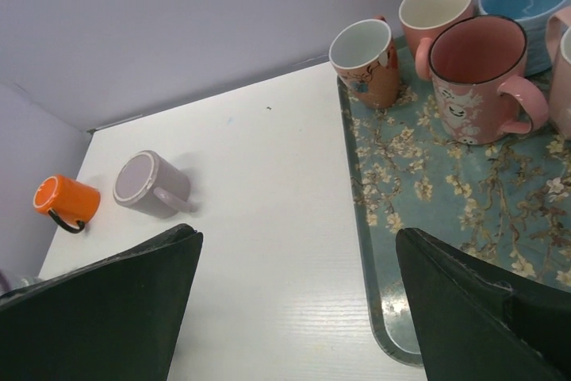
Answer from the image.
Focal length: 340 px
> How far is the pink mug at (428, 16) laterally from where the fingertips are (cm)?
Right by 15.7 cm
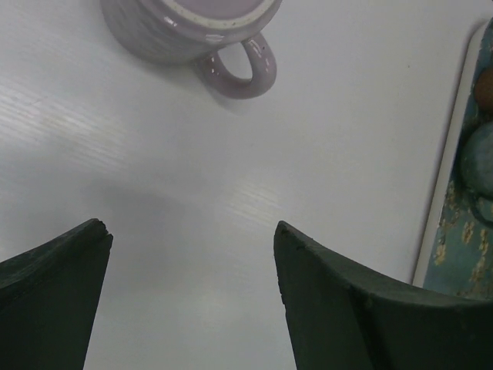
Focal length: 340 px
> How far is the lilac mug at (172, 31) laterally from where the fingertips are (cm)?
Left by 1.1 cm
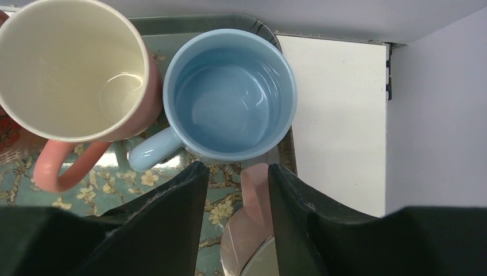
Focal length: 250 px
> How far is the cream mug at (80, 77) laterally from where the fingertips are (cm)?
Left by 12.0 cm
